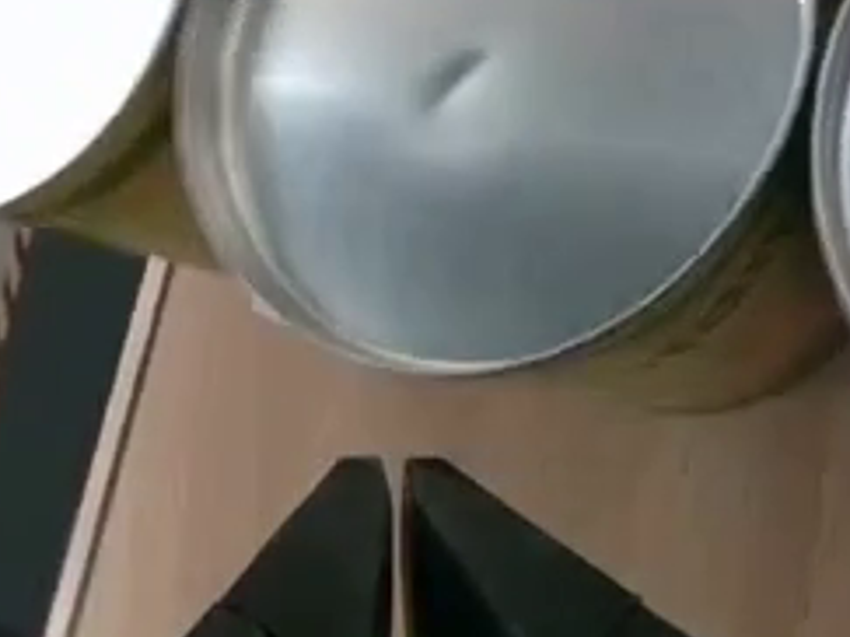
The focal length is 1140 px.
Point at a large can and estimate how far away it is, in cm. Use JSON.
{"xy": [501, 36], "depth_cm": 10.9}
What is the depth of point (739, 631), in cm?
18.4
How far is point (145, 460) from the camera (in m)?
0.251
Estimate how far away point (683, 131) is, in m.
0.098
